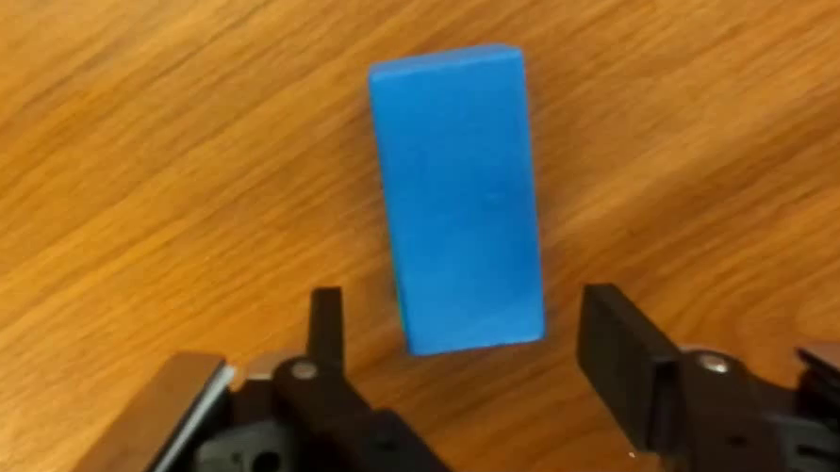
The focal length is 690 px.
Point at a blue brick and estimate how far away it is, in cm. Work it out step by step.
Location: (463, 202)
Edges: (442, 52), (482, 348)
Size in the image = sqrt((482 - 442)^2 + (348 - 52)^2) = 299 px
True size ≈ 6.8 cm
Depth = focal length * true size / size in the image = 690 * 6.8 / 299 = 15.7 cm
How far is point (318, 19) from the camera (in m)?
0.164
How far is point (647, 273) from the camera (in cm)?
17.8
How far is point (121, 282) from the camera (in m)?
0.190
